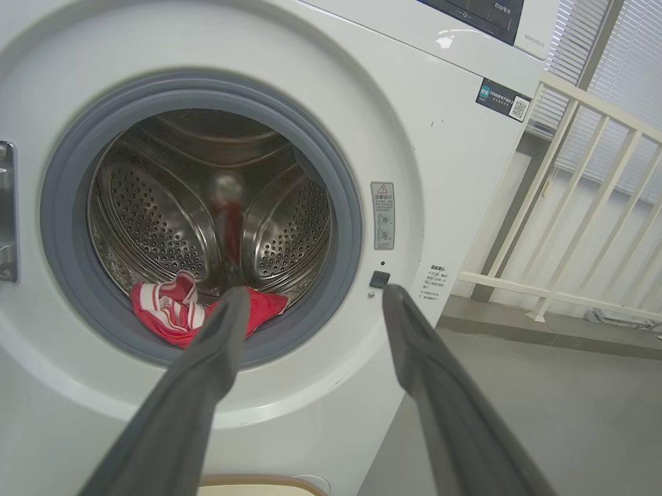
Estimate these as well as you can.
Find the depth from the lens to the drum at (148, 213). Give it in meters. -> 0.692 m
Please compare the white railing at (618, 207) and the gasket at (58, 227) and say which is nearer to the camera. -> the gasket
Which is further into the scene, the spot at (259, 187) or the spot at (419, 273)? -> the spot at (259, 187)
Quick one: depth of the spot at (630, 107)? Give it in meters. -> 1.567 m
